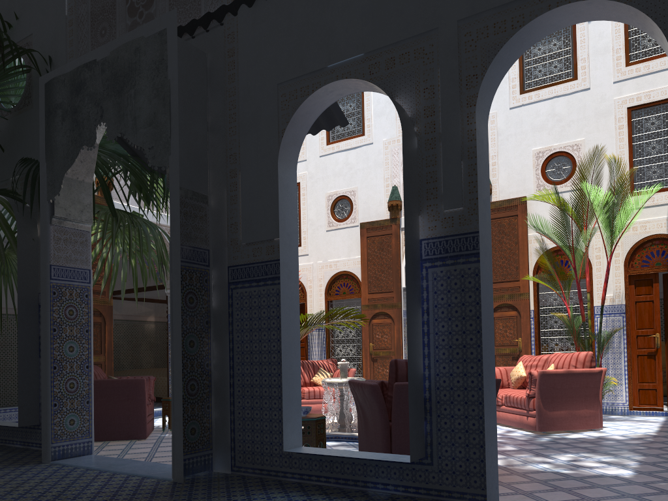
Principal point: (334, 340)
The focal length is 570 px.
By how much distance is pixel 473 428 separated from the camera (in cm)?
232

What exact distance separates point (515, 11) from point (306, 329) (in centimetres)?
520

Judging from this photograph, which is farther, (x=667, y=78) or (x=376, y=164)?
(x=376, y=164)

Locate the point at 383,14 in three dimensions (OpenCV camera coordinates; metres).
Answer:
(0.22, -1.46, 2.56)

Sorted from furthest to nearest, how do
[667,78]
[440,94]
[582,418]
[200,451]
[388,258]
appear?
[388,258]
[667,78]
[582,418]
[200,451]
[440,94]

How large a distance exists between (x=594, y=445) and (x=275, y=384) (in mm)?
2689

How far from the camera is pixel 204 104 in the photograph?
10.3 ft

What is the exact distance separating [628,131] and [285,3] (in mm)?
4800

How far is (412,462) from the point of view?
2.47 metres

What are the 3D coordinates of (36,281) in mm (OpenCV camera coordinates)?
(-2107, -420, 4052)

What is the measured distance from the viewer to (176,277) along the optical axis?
2872 mm

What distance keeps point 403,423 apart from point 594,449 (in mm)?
1747

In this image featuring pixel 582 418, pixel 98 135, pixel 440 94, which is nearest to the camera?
pixel 440 94

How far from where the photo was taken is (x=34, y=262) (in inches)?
159

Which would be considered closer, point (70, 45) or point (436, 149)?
point (436, 149)

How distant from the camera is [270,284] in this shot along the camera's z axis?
291 centimetres

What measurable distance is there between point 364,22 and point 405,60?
304 mm

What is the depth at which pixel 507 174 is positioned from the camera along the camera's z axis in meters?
6.88

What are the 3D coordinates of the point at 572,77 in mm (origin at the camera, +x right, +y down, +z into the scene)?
(3615, -3995, 8664)

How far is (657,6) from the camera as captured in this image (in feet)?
6.51

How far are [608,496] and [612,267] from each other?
165 inches

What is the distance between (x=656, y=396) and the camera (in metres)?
6.03

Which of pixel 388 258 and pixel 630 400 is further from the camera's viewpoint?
pixel 388 258
